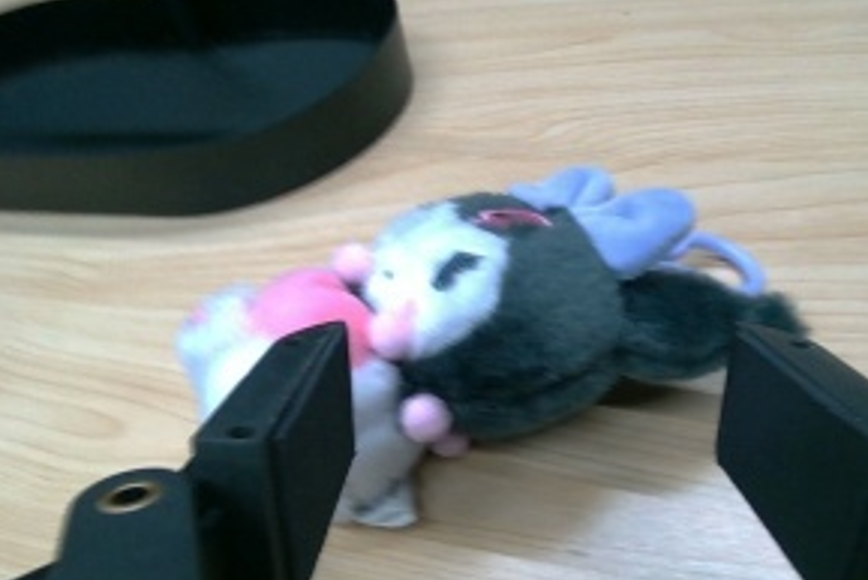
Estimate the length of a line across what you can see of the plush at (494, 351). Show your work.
Real size ≈ 6.0 cm
Edges: (422, 204), (533, 431)
Apparent size = sqrt((533 - 422)^2 + (431 - 204)^2) = 253 px
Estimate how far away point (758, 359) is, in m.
0.090
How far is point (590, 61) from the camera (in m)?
0.284
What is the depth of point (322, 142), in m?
0.251
